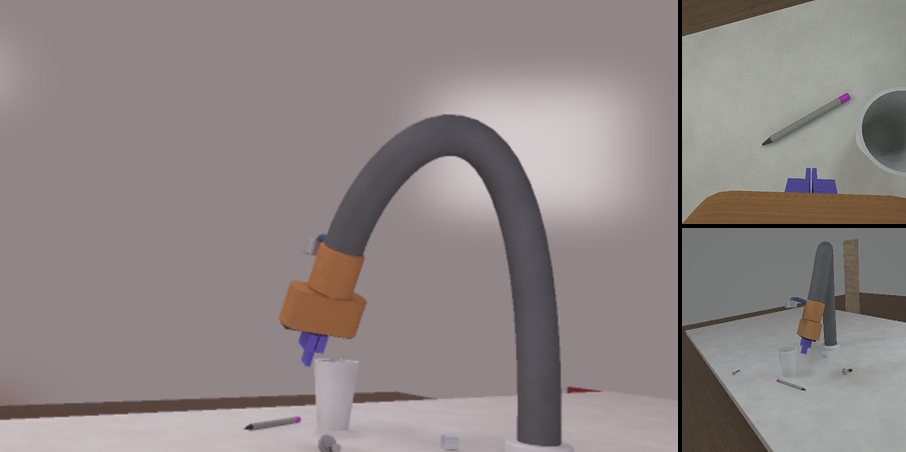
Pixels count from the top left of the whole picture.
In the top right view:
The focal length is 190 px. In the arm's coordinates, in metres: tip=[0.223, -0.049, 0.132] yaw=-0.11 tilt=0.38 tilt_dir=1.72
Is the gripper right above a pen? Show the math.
Pen: at (807, 119)
Spot straight below the gripper: (819, 167)
Gap right in the picture ≈ -0.015 m
Gap up in the picture ≈ 0.062 m
Picture right, in the arm's axes = (cos(yaw), sin(yaw)) = (cos(-0.11), sin(-0.11)) = (0.994, -0.110)
Picture up, in the arm's axes = (-sin(yaw), cos(yaw)) = (0.110, 0.994)
Move = gap right × picture right + gap up × picture up = -0.015 × (0.994, -0.110) + 0.062 × (0.110, 0.994) = (-0.008, 0.063) m
Target = tip + move = (0.223, -0.049) + (-0.008, 0.063) = (0.215, 0.014) m
Length of the move = √((-0.008)² + 0.063²) = 0.064 m
Lined up (within 0.02 m)? 0.064 ≥ 0.02, so no
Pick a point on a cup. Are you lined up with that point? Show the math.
Cup: at (904, 131)
Spot straight below the gripper: (819, 167)
Gap right in the picture ≈ 0.096 m
Gap up in the picture ≈ 0.044 m
Picture right, in the arm's axes = (cos(yaw), sin(yaw)) = (cos(-0.11), sin(-0.11)) = (0.994, -0.110)
Picture up, in the arm's axes = (-sin(yaw), cos(yaw)) = (0.110, 0.994)
Move = gap right × picture right + gap up × picture up = 0.096 × (0.994, -0.110) + 0.044 × (0.110, 0.994) = (0.100, 0.033) m
Target = tip + move = (0.223, -0.049) + (0.100, 0.033) = (0.323, -0.016) m
Length of the move = √(0.100² + 0.033²) = 0.105 m
Lined up (within 0.02 m)? 0.105 ≥ 0.02, so no
